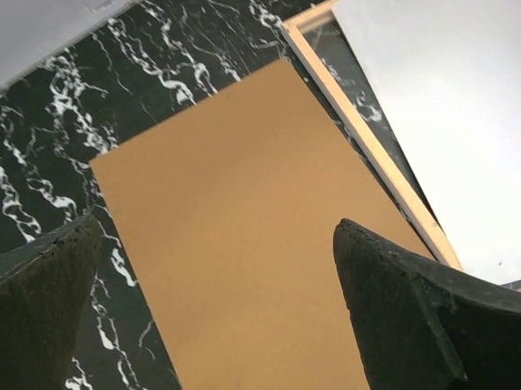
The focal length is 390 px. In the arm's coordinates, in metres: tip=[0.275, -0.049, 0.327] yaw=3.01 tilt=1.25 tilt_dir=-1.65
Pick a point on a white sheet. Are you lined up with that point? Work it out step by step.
White sheet: at (518, 194)
Spot straight below the gripper: (260, 291)
Offset right in the image ≈ 0.289 m
Offset up in the image ≈ 0.100 m
Image right, in the arm's axes = (cos(yaw), sin(yaw)) = (cos(3.01), sin(3.01)) = (-0.991, 0.131)
Image up, in the arm's axes = (-sin(yaw), cos(yaw)) = (-0.131, -0.991)
Move = offset right * image right + offset up * image up = 0.289 * (-0.991, 0.131) + 0.100 * (-0.131, -0.991) = (-0.299, -0.061) m
Target = tip + move = (0.275, -0.049) + (-0.299, -0.061) = (-0.024, -0.110) m
Distance to move = sqrt((-0.299)^2 + (-0.061)^2) = 0.305 m
Lined up (within 0.02 m)? 0.305 >= 0.02, so no
